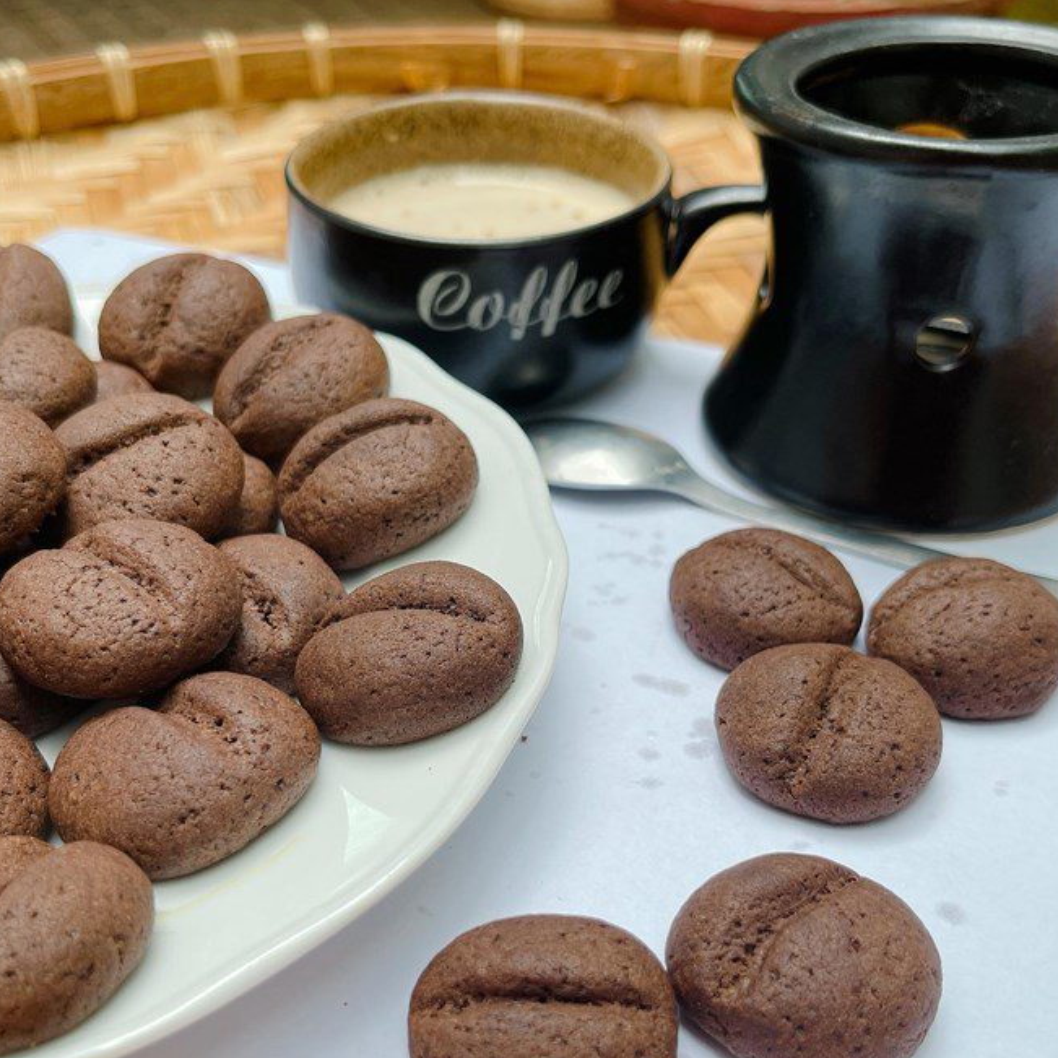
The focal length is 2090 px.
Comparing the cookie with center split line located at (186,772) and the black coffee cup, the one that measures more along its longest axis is the black coffee cup.
